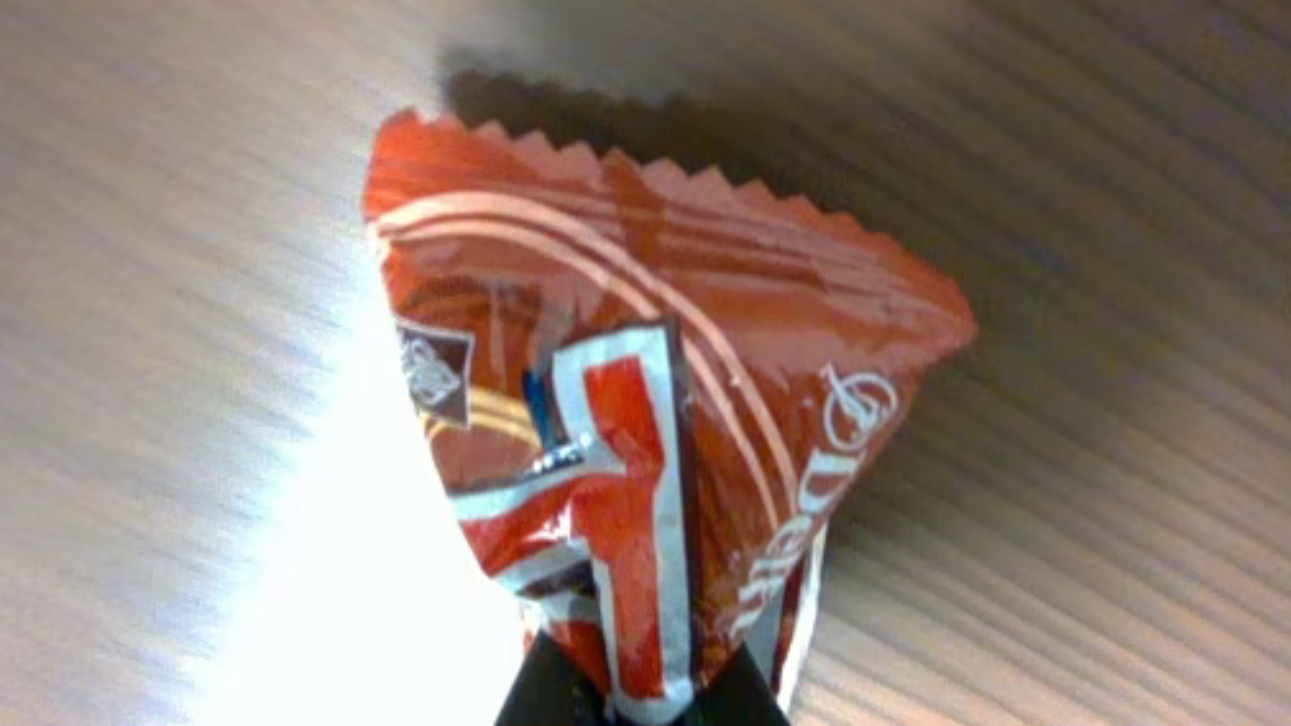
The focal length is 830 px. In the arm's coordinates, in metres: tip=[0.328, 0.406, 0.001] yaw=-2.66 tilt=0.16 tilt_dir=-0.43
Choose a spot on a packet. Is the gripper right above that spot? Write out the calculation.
Packet: at (673, 338)
Going straight down, the gripper lands at: (617, 666)
Gap right in the picture ≈ 0.006 m
Gap up in the picture ≈ 0.041 m
Picture right, in the arm's axes = (cos(yaw), sin(yaw)) = (cos(-2.66), sin(-2.66)) = (-0.886, -0.463)
Picture up, in the arm's axes = (-sin(yaw), cos(yaw)) = (0.463, -0.886)
Move = gap right * picture right + gap up * picture up = 0.006 * (-0.886, -0.463) + 0.041 * (0.463, -0.886) = (0.014, -0.039) m
New position = tip + move = (0.328, 0.406) + (0.014, -0.039) = (0.342, 0.367) m
Length of the move = sqrt(0.014^2 + (-0.039)^2) = 0.041 m
Lined up (within 0.02 m)? 0.041 >= 0.02, so no
